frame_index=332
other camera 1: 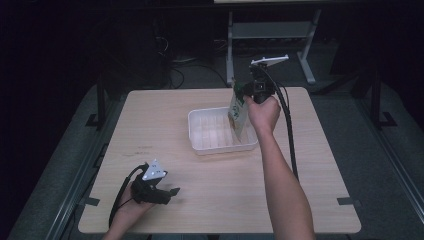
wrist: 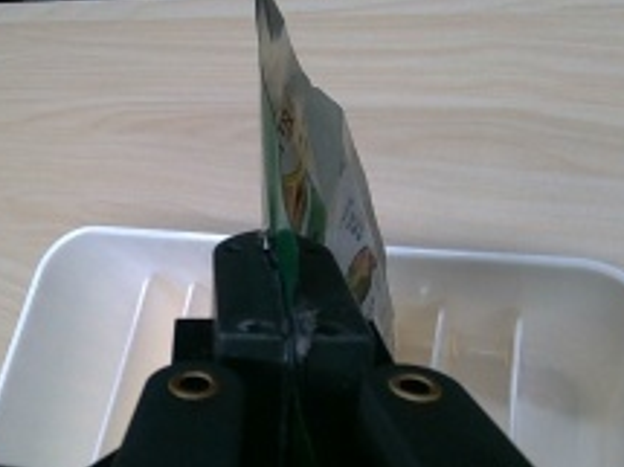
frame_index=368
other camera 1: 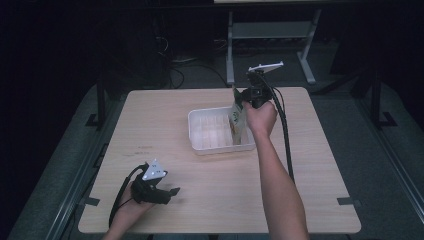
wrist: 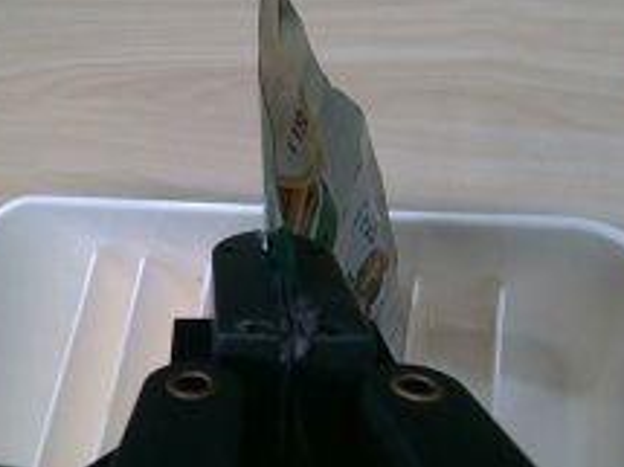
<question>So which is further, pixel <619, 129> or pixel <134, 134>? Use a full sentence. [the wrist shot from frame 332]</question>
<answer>Of the two, pixel <619, 129> and pixel <134, 134>, the farther is pixel <134, 134>.</answer>
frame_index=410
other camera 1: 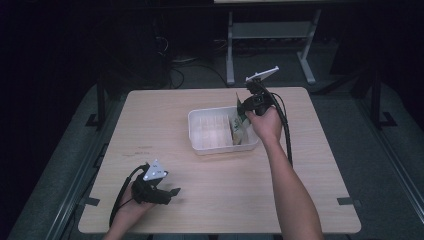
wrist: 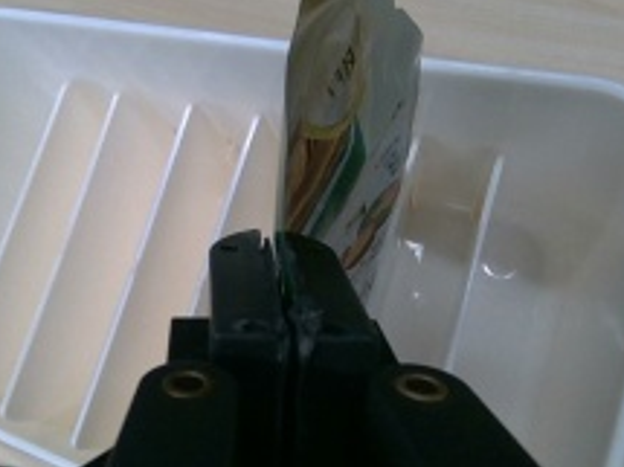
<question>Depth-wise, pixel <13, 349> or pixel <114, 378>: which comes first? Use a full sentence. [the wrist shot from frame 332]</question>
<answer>Between pixel <13, 349> and pixel <114, 378>, the one that comes first in depth is pixel <13, 349>.</answer>
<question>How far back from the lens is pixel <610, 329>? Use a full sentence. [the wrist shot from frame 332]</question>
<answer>The distance between the lens and pixel <610, 329> is 230 millimetres.</answer>
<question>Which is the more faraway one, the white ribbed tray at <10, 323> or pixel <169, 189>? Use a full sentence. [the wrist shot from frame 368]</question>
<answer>Between the white ribbed tray at <10, 323> and pixel <169, 189>, the more distant from the lens is pixel <169, 189>.</answer>
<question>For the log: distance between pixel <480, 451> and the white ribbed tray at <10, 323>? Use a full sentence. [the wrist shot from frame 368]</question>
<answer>distance from pixel <480, 451> to the white ribbed tray at <10, 323> is roughly 226 millimetres</answer>
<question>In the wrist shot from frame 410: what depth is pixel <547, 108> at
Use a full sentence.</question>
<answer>Looking through the camera, pixel <547, 108> is about 175 millimetres away.</answer>
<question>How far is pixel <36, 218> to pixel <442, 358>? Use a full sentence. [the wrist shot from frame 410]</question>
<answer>The segment joining pixel <36, 218> and pixel <442, 358> has a length of 159 millimetres.</answer>
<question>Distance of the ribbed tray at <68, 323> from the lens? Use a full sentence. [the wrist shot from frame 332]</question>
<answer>The ribbed tray at <68, 323> is at a depth of 272 millimetres.</answer>
